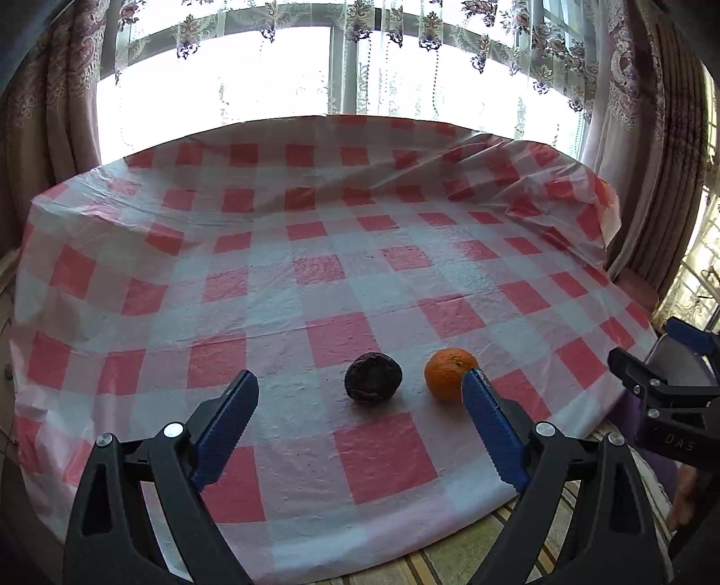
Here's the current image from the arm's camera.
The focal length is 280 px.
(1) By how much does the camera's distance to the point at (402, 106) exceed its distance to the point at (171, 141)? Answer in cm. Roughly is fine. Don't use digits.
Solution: nineteen centimetres
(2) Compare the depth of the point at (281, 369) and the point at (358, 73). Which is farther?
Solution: the point at (358, 73)
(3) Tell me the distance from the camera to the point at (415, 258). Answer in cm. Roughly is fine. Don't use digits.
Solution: thirty-five centimetres
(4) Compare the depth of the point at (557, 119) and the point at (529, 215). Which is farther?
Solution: the point at (557, 119)
